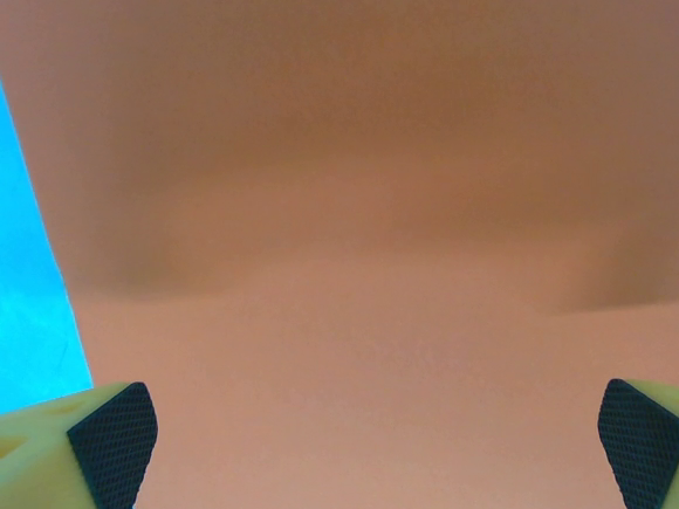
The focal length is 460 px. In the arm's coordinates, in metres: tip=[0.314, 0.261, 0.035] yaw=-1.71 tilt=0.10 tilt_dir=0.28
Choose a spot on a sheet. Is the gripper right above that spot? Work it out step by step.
Sheet: at (375, 183)
Spot straight below the gripper: (379, 336)
Gap right in the picture ≈ -0.001 m
Gap up in the picture ≈ 0.040 m
Picture right, in the arm's axes = (cos(yaw), sin(yaw)) = (cos(-1.71), sin(-1.71)) = (-0.139, -0.990)
Picture up, in the arm's axes = (-sin(yaw), cos(yaw)) = (0.990, -0.139)
Move = gap right × picture right + gap up × picture up = -0.001 × (-0.139, -0.990) + 0.040 × (0.990, -0.139) = (0.040, -0.005) m
Goal = tip + move = (0.314, 0.261) + (0.040, -0.005) = (0.354, 0.256) m
Length of the move = √(0.040² + (-0.005)²) = 0.040 m
Lined up (within 0.02 m)? 0.040 ≥ 0.02, so no
